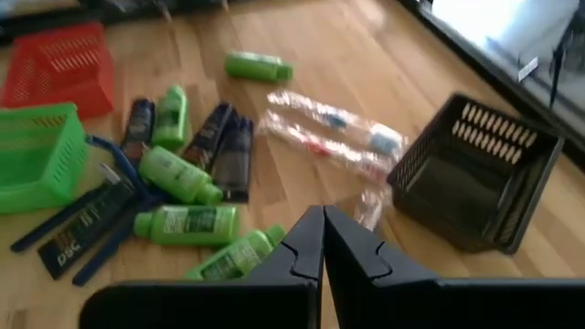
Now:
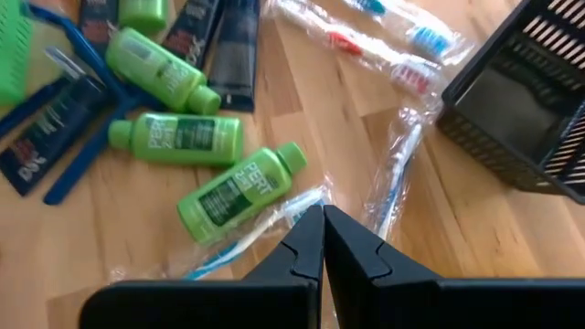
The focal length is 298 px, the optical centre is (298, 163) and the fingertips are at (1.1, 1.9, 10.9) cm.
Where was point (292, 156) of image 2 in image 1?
[278, 235]
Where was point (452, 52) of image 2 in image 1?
[400, 150]
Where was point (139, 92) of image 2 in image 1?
[160, 192]
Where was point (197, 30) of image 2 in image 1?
[207, 146]
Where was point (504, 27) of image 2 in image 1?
[429, 128]
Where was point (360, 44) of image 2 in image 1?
[329, 149]
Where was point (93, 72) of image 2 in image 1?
[127, 179]
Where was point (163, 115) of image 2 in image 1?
[177, 207]
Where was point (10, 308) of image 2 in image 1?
out of view
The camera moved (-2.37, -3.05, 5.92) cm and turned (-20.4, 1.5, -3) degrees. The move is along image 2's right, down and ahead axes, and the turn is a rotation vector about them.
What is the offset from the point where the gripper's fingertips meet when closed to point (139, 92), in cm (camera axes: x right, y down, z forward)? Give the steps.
Same point in image 1: (160, 192)
Lens distortion: small
Corrected for the turn = (160, 192) rotated by (20.4, -1.5, 3) degrees = (147, 76)
Disparity in y = 76 − 92 = -16 px
Pixels from centre = 76 − 163 = -87 px
Depth = (focal length × move down − pixels from centre × move ahead) / disparity = (298 × (-3.05) − (-87) × 5.92) / (-16) = (-908.9 − (-515.04)) / (-16) = -393.86 / (-16) = 24.6 cm
Right of the camera ≈ -13.3 cm
Down from the camera ≈ -5.9 cm
From the fingertips = (right, down, depth) − fingertips = (-13.3, -5.9, 24.6) − (1.1, 1.9, 10.9) = (-14.4, -7.8, 13.7) cm
Would closing now pinch that exact spot? no
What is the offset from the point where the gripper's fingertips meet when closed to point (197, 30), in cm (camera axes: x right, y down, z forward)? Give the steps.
Same point in image 1: (207, 146)
Lens distortion: small
Corrected for the turn = (207, 146) rotated by (20.4, -1.5, 3) degrees = (193, 26)
Disparity in x = 193 − 197 = -4 px, too small to triangulate
Estimated depth ≈ 25.3 cm
Right of the camera ≈ -8.7 cm
Down from the camera ≈ -11.4 cm
From the fingertips = (right, down, depth) − fingertips = (-8.7, -11.4, 25.3) − (1.1, 1.9, 10.9) = (-9.8, -13.3, 14.4) cm
Would closing now pinch that exact spot? no
